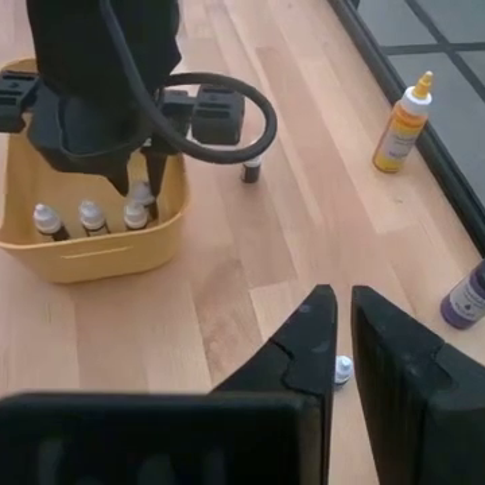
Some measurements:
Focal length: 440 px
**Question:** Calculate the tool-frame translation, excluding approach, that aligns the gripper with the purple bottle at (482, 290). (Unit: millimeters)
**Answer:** To line the gripper up with the purple bottle at (482, 290) in its own frame, it should move 138 mm right and 103 mm down.

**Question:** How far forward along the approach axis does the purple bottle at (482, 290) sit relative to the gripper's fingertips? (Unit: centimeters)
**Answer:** Estimated 21.8 cm.

